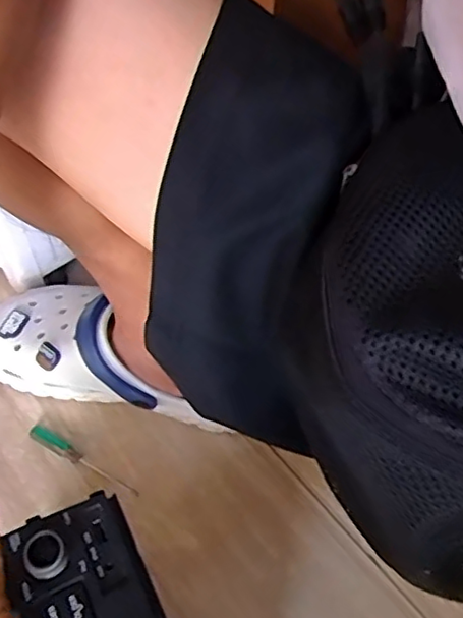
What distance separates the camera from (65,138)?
1.045 feet

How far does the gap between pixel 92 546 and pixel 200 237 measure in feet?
0.583

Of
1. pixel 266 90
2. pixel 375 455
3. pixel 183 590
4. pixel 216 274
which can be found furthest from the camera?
pixel 183 590

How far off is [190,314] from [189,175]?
93 millimetres

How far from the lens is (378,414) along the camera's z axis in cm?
23.8

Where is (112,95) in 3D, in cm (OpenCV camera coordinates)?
(-5.8, -10.4, 30.8)

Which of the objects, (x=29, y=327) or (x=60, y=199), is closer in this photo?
(x=60, y=199)

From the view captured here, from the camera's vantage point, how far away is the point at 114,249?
43.1 cm

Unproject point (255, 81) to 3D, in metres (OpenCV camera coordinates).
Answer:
(0.012, -0.113, 0.317)

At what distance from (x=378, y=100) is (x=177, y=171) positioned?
11.2 cm

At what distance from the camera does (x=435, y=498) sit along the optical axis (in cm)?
24.0

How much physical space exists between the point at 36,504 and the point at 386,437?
39.4 centimetres

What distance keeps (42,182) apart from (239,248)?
12.1cm

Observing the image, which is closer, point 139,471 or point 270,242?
point 270,242

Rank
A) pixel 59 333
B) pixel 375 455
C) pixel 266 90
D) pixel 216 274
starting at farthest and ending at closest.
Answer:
pixel 59 333
pixel 216 274
pixel 266 90
pixel 375 455

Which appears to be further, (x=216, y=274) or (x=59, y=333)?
(x=59, y=333)

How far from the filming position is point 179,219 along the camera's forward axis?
338 millimetres

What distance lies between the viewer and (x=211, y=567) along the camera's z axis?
0.509 meters

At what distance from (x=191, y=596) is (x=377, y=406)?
328mm

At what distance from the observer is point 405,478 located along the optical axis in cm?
24.3

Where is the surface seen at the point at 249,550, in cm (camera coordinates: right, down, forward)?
(1.5, 19.5, 52.0)

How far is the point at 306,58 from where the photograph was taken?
326 mm

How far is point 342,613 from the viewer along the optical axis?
0.496 m
